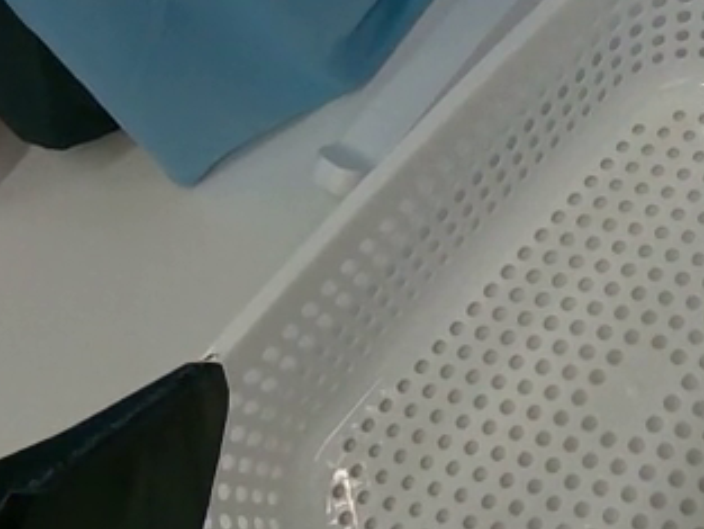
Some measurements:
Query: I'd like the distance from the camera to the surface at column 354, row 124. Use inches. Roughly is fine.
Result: 17 in.
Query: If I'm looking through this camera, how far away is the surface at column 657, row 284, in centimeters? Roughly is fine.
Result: 38 cm.
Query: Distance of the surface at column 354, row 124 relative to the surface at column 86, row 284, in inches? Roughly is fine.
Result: 6 in.
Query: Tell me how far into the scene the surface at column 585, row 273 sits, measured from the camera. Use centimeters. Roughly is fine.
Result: 40 cm.
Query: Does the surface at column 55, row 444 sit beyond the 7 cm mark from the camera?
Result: Yes.
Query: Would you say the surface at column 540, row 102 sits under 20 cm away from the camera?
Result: No.
